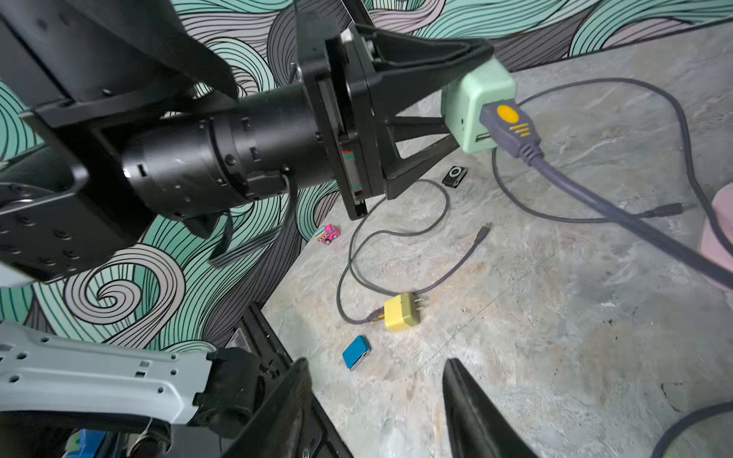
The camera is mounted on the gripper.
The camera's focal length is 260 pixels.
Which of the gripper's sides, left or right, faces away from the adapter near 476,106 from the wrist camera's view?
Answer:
Left.
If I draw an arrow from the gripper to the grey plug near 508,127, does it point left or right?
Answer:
Right.
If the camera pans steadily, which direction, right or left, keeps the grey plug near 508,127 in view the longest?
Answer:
Right.
